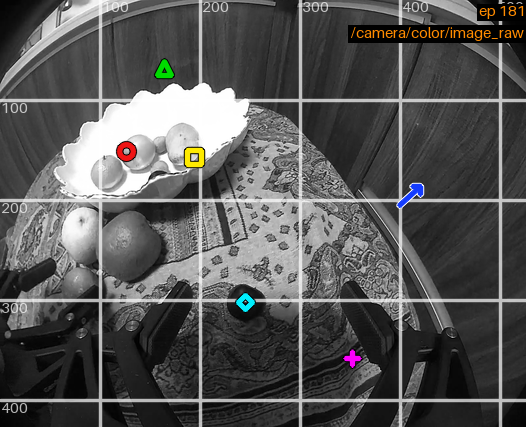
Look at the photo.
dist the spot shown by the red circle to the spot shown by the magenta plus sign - 32.0 cm
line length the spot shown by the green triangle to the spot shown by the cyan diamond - 53.5 cm
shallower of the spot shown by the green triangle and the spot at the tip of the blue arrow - the spot at the tip of the blue arrow
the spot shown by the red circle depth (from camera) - 20.0 cm
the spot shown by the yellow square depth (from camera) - 23.2 cm
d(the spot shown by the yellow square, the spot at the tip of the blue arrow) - 31.4 cm
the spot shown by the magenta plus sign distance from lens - 11.9 cm
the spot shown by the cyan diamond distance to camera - 14.1 cm
